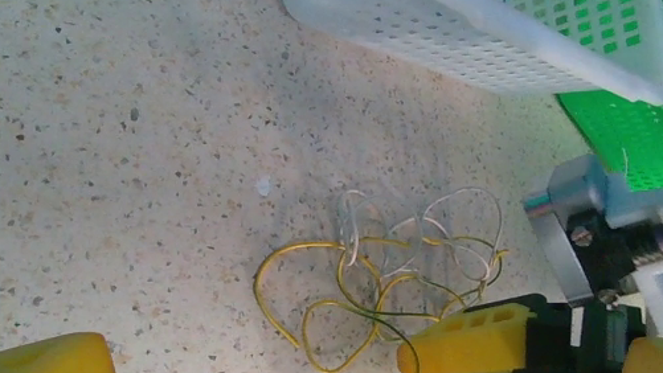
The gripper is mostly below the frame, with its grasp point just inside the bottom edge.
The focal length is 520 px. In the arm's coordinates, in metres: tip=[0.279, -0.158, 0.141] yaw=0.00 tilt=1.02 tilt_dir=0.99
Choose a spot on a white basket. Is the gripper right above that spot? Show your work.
White basket: at (465, 44)
Spot straight below the gripper: (132, 351)
Error right in the picture ~ 0.123 m
Error up in the picture ~ 0.149 m
Picture right, in the arm's axes = (cos(yaw), sin(yaw)) = (cos(0.00), sin(0.00)) = (1.000, 0.000)
Picture up, in the arm's axes = (-sin(yaw), cos(yaw)) = (0.000, 1.000)
Move = error right * picture right + error up * picture up = 0.123 * (1.000, 0.000) + 0.149 * (0.000, 1.000) = (0.123, 0.149) m
New position = tip + move = (0.279, -0.158) + (0.123, 0.149) = (0.402, -0.009) m
Distance to move = sqrt(0.123**2 + 0.149**2) = 0.193 m
Lined up (within 0.02 m)? 0.193 >= 0.02, so no
